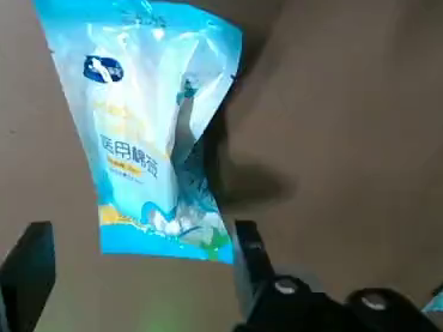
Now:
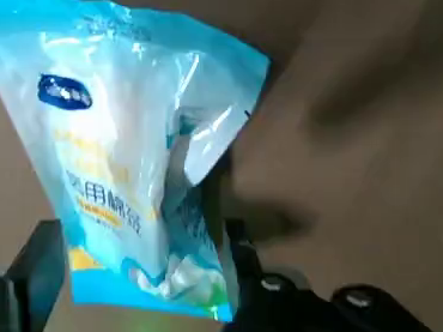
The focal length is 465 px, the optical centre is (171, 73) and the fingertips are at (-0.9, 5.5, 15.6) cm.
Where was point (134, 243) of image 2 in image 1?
[152, 186]
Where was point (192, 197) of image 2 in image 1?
[196, 156]
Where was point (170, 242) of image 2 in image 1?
[179, 189]
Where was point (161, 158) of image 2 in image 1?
[172, 114]
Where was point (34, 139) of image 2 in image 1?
[78, 109]
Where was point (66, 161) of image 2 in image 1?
[101, 126]
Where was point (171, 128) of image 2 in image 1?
[179, 90]
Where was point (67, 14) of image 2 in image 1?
[109, 9]
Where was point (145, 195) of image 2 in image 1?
[161, 143]
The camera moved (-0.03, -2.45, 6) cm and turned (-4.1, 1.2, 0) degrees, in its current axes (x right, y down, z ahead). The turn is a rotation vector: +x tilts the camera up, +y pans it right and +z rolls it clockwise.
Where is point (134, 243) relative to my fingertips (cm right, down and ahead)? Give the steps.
Same point in image 1: (152, 186)
Lens distortion: small
Corrected for the turn = (152, 186) rotated by (4.1, -1.2, 0) degrees = (143, 151)
Disparity in y = 151 - 243 = -92 px
Pixels from centre = 151 - 73 = 78 px
Depth = (focal length × move down - pixels from centre × move ahead) / disparity = (465 × (-2.45) - 78 × 6) / (-92) = (-1139.25 - 468) / (-92) = -1607.25 / (-92) = 17.5 cm
Right of the camera = (x - centre x) × depth / focal length = (134 - 171) × 17.5 / 465 = -1.4 cm
Down from the camera = (y - centre y) × depth / focal length = (243 - 73) × 17.5 / 465 = 6.4 cm
From the fingertips = (right, down, depth) - fingertips = (-1.4, 6.4, 17.5) - (-0.9, 5.5, 15.6) = (-0.5, 0.9, 1.9) cm
Between the fingers? no
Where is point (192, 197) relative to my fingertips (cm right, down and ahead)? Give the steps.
Same point in image 1: (196, 156)
Lens distortion: small
Corrected for the turn = (196, 156) rotated by (4.1, -1.2, 0) degrees = (186, 122)
Disparity in y = 122 - 197 = -75 px
Pixels from centre = 122 - 73 = 49 px
Depth = (focal length × move down - pixels from centre × move ahead) / disparity = (465 × (-2.45) - 49 × 6) / (-75) = (-1139.25 - 294) / (-75) = -1433.25 / (-75) = 19.1 cm
Right of the camera = (x - centre x) × depth / focal length = (192 - 171) × 19.1 / 465 = 0.9 cm
Down from the camera = (y - centre y) × depth / focal length = (197 - 73) × 19.1 / 465 = 5.1 cm
From the fingertips = (right, down, depth) - fingertips = (0.9, 5.1, 19.1) - (-0.9, 5.5, 15.6) = (1.8, -0.4, 3.5) cm
Between the fingers? no
